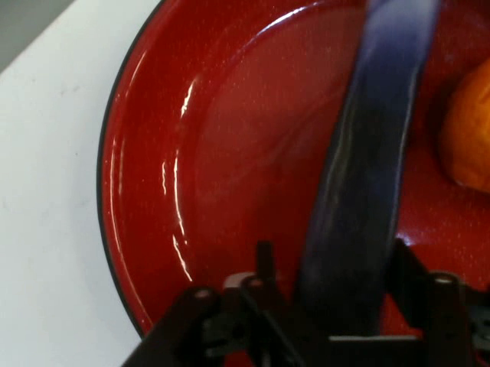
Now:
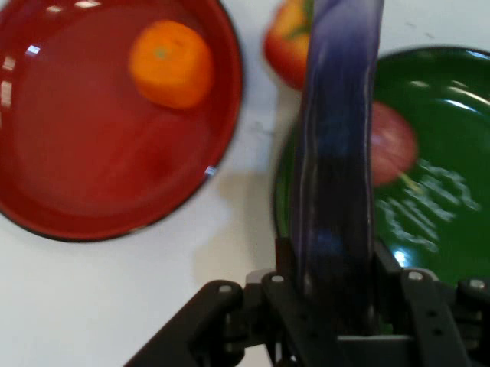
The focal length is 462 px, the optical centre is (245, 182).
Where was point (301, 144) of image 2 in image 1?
moved
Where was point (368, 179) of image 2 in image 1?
moved
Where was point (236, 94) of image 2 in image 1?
out of view
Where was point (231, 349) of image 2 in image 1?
on the gripper
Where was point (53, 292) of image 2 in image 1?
out of view
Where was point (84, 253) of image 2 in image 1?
out of view
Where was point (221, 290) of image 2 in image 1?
on the gripper
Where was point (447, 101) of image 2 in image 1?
out of view
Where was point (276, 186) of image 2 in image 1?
out of view
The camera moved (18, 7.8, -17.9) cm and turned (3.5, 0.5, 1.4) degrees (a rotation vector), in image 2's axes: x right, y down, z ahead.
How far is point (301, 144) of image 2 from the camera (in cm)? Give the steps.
Same point in image 1: it moved, so can't triangulate
Depth by eye ≈ 16.8 cm
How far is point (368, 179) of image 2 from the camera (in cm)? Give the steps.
Same point in image 1: it moved, so can't triangulate
Depth by eye ≈ 16.3 cm
